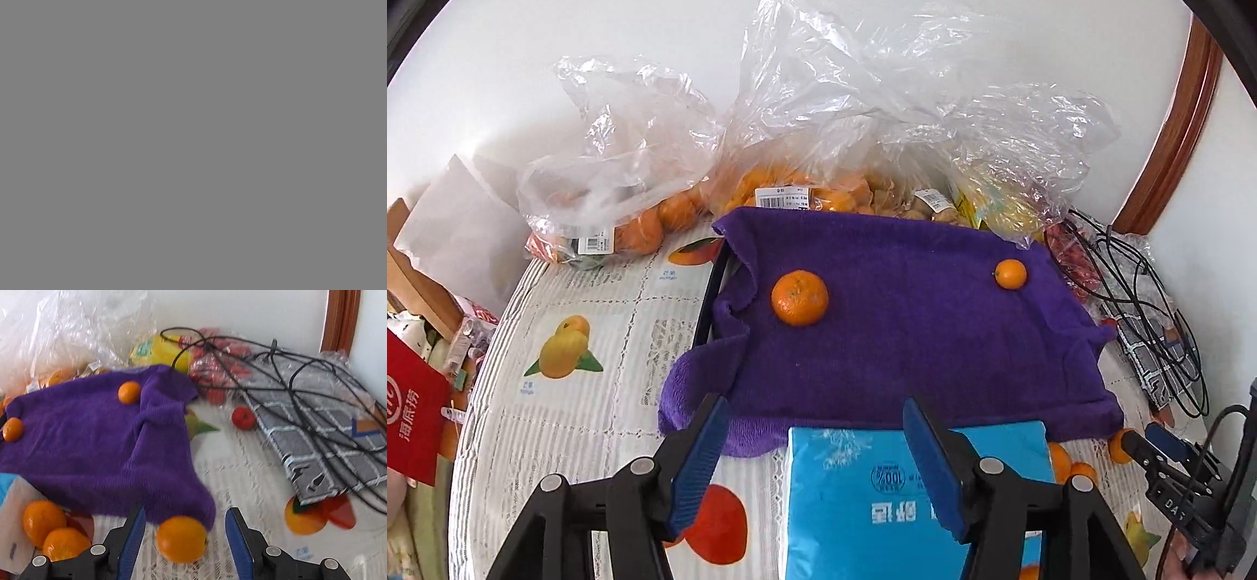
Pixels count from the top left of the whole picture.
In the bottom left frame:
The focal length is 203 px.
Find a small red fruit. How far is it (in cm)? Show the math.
Pixel: (243, 418)
Opposite edges: (238, 405), (247, 431)
Size in pixels = sqrt((247 - 238)^2 + (431 - 405)^2) = 28 px
Actual size: about 3.1 cm
Distance from the camera = focal length * actual size / size in pixels = 203 * 3.1 / 28 = 22.5 cm
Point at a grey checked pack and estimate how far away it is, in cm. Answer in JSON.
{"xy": [329, 433], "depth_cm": 18.4}
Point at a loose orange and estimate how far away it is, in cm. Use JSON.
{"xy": [181, 543], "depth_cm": 12.1}
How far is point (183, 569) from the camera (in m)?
0.134
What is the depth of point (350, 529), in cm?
12.9
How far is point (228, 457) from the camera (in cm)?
19.5
